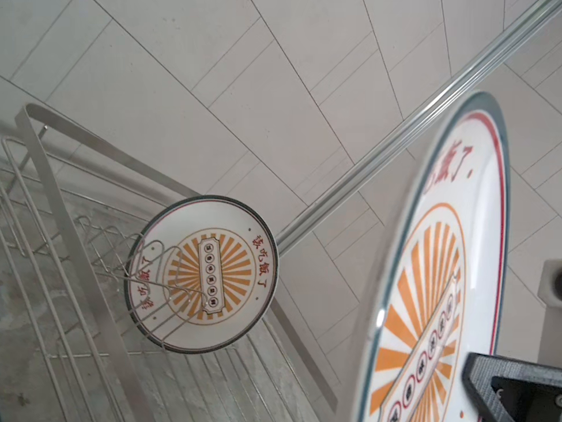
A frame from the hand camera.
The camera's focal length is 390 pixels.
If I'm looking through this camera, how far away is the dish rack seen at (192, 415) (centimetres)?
Measured from the camera, the dish rack seen at (192, 415) is 41.7 centimetres away.
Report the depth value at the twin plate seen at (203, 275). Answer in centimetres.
The camera is separated from the twin plate seen at (203, 275) by 45.4 centimetres.
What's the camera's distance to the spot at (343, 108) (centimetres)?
The z-distance from the camera to the spot at (343, 108) is 73.5 centimetres.
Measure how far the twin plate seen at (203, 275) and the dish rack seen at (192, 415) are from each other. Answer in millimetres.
The straight-line distance between the twin plate seen at (203, 275) and the dish rack seen at (192, 415) is 148 millimetres.
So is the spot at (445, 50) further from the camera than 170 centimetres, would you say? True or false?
False.
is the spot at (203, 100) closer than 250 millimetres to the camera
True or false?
False.
